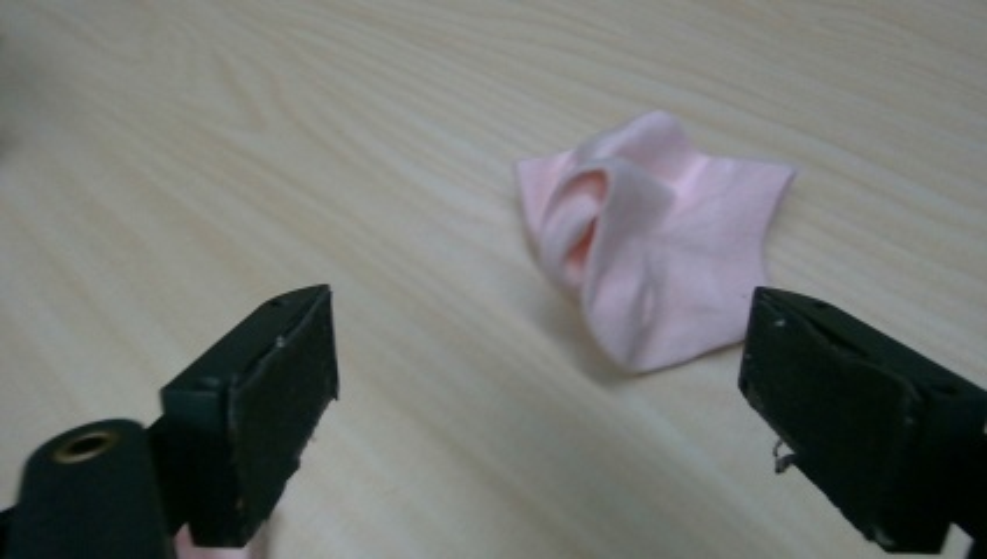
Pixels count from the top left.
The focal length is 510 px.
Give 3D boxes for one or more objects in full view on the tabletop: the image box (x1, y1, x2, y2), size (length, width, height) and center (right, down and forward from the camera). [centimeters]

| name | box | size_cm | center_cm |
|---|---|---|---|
| pink cloth | [517, 112, 794, 373] | [9.5, 8.6, 4.4] | [5.9, -1.9, 17.2] |

